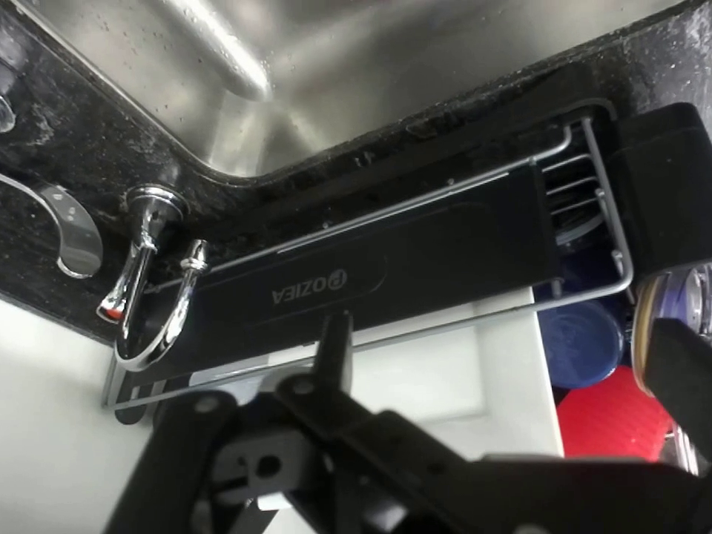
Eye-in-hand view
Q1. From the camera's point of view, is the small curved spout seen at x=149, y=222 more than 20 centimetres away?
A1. yes

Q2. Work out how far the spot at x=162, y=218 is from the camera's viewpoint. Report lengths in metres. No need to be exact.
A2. It's 0.48 metres away.

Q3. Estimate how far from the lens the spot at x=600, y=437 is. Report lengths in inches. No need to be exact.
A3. I'd say 13 inches.

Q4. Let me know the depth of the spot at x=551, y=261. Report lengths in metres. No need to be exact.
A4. Somewhere near 0.28 metres.

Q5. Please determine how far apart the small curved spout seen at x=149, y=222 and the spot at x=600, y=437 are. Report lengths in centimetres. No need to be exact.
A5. roughly 39 centimetres

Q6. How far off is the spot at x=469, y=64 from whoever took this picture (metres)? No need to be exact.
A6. Roughly 0.40 metres from the viewpoint.

